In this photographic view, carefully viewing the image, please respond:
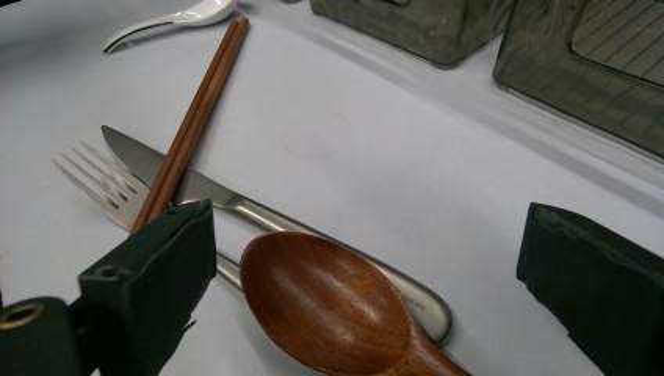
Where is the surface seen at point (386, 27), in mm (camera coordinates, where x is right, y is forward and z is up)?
(38, 235, 111)

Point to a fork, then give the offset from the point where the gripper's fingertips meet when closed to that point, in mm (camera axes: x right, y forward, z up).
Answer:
(96,176), offset (-149, 88, 14)

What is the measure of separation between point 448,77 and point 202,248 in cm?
18.7

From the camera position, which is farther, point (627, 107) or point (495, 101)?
point (495, 101)

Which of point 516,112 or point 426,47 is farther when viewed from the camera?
point 426,47

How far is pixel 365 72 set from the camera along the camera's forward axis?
8.98 inches

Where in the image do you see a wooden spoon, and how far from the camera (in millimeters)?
(324, 303), 117 millimeters

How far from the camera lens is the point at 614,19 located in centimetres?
22.2

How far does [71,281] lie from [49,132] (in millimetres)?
140

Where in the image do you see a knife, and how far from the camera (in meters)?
[155, 163], 0.192 meters

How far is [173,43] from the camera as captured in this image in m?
0.30

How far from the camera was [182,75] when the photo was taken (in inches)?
10.25

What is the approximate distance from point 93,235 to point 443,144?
187 mm

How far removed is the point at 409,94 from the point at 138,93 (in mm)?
199

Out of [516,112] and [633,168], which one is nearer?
[633,168]

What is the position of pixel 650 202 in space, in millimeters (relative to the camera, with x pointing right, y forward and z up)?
(134, 142, -6)

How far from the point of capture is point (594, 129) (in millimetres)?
170

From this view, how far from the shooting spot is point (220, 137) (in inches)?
8.19

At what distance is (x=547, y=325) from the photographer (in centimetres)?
11.9

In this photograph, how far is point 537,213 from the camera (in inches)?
3.22
